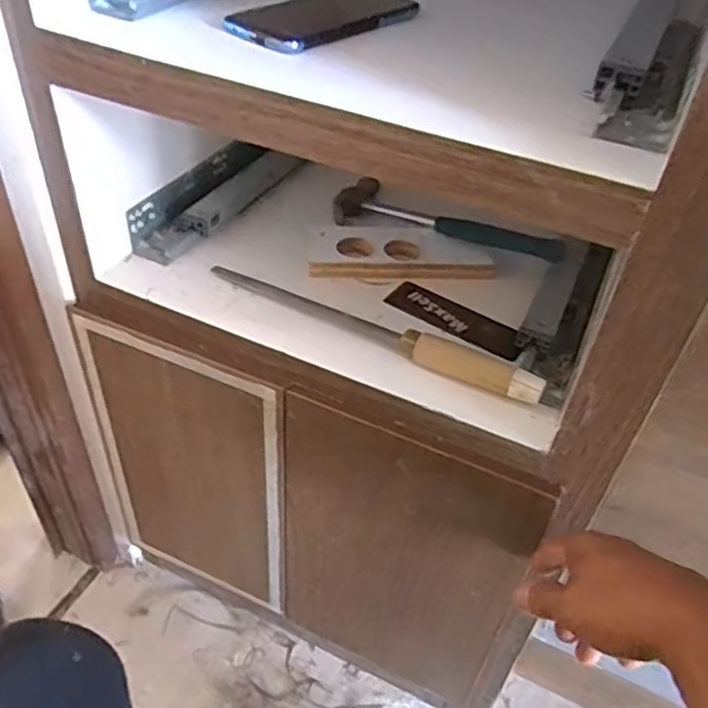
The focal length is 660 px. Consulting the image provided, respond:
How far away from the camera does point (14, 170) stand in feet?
1.791

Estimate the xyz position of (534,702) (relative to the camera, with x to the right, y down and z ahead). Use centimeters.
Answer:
(22.9, 44.3, 84.4)

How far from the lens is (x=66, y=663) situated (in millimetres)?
388

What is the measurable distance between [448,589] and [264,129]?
44.6 centimetres

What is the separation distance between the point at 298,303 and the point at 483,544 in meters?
0.264

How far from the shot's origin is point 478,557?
0.573 m

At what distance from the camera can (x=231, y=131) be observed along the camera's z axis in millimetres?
439

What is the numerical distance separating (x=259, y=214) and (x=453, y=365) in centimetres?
27.6

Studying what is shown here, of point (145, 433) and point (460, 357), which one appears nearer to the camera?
point (460, 357)

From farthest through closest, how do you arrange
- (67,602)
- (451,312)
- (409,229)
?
(67,602) > (409,229) > (451,312)

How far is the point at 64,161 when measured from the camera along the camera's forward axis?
0.532 metres

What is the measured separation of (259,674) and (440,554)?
0.382 m

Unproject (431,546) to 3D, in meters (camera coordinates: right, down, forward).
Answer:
(0.071, 0.175, 0.602)

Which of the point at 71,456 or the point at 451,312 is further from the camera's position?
the point at 71,456

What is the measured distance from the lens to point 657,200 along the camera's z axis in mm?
355

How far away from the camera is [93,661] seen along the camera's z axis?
1.337ft

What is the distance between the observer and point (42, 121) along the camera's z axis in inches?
20.22

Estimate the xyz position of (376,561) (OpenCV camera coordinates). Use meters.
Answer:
(0.022, 0.207, 0.665)

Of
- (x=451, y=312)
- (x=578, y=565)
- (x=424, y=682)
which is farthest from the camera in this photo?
(x=424, y=682)

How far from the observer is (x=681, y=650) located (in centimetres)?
35.1

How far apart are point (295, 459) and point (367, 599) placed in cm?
21.7

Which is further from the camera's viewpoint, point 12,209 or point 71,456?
point 71,456

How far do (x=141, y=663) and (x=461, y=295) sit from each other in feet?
2.105
